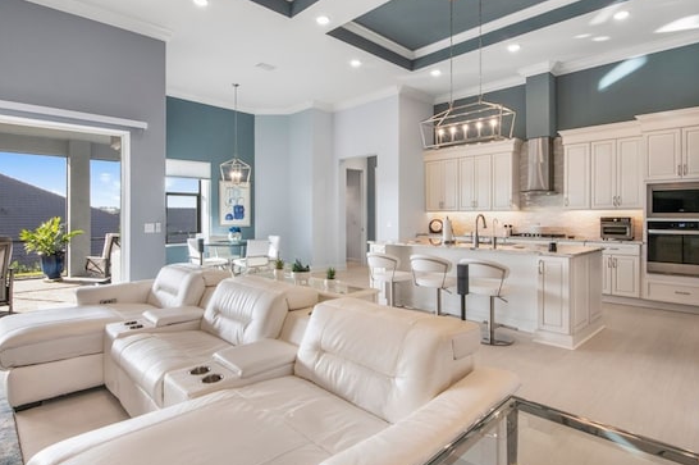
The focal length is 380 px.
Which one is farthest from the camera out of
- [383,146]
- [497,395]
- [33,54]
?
[383,146]

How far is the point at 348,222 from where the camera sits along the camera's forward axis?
417 inches

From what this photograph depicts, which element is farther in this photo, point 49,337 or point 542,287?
point 542,287

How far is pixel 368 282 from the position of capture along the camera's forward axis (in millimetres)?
7258

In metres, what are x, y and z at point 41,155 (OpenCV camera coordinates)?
(-3.93, -0.98, 4.82)

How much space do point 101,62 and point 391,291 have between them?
4.34 m

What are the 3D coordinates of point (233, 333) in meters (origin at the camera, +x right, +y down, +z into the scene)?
(-0.83, 0.72, 2.76)

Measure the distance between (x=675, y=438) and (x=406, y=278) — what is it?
278 cm

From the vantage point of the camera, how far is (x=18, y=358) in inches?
103

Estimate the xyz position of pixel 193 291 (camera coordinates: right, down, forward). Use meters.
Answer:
(-1.40, 0.52, 3.43)

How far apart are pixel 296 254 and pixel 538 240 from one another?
4928 mm

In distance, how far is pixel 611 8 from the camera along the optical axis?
177 inches

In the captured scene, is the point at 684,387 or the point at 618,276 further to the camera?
the point at 618,276

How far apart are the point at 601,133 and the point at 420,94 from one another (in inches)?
127

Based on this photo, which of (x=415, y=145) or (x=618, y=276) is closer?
(x=618, y=276)

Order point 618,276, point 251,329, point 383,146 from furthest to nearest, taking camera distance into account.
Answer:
point 383,146
point 618,276
point 251,329

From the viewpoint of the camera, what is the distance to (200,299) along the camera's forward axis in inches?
136

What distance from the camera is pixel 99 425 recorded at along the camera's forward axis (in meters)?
2.53

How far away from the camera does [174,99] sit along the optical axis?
7.46 metres

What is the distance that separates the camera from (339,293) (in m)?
2.88

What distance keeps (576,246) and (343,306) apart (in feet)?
12.2

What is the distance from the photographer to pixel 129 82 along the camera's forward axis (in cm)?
449

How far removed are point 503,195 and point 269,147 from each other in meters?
5.12
